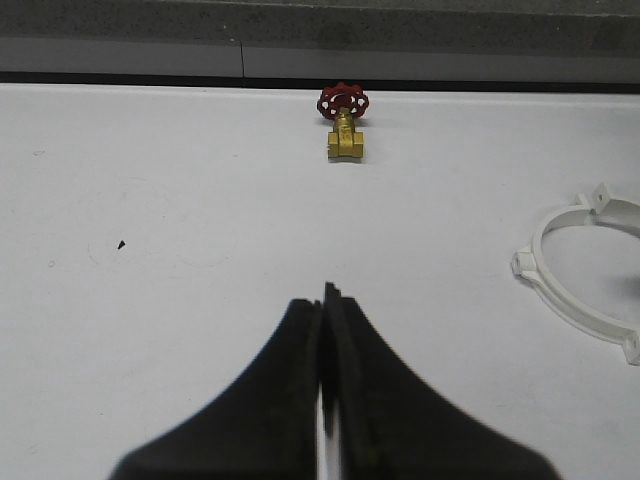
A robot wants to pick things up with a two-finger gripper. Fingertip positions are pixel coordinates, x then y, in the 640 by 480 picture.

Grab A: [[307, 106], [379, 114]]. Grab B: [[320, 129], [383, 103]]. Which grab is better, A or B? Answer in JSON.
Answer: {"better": "A", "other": "slips"}

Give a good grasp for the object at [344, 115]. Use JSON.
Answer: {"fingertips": [[307, 108], [377, 146]]}

